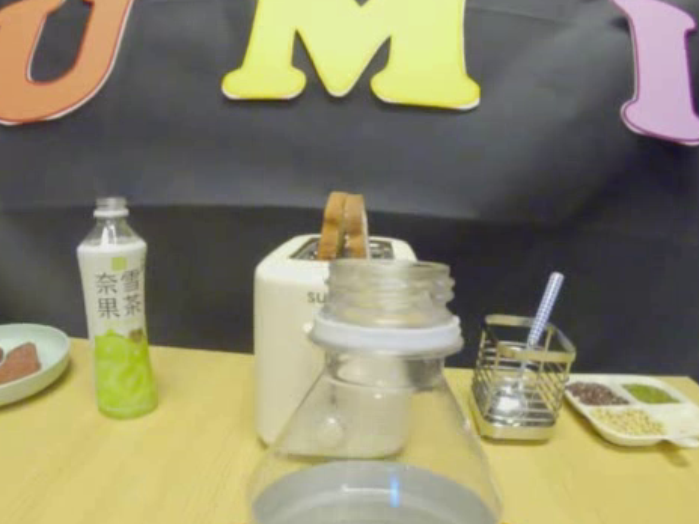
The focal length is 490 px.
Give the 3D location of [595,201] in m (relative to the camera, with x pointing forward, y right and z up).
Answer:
(0.599, 0.331, 0.107)

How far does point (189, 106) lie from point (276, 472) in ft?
1.980

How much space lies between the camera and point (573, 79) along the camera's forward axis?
1.894 feet

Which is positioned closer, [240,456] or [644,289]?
[240,456]

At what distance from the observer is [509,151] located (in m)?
0.595

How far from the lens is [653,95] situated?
57.2cm

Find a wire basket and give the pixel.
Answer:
[525,380]

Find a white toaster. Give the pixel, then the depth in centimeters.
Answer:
(288, 342), 31.9 centimeters

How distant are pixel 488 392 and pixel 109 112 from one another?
2.029ft

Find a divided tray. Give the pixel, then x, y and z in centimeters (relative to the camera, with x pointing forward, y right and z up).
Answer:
[641, 408], at (42.2, 30.8, -16.6)

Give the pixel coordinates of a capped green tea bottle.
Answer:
[116, 312]

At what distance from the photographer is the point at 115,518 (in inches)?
9.58

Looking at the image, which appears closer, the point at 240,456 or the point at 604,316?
the point at 240,456

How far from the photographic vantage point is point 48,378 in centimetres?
40.0

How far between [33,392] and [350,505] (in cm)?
43.5

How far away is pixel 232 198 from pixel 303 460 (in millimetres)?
544

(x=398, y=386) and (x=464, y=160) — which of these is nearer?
(x=398, y=386)

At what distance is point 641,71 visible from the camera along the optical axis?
1.864 feet

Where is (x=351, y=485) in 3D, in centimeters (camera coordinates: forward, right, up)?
(8.8, 0.0, -5.1)

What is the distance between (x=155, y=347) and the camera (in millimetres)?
577

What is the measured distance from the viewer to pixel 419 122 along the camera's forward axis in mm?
594
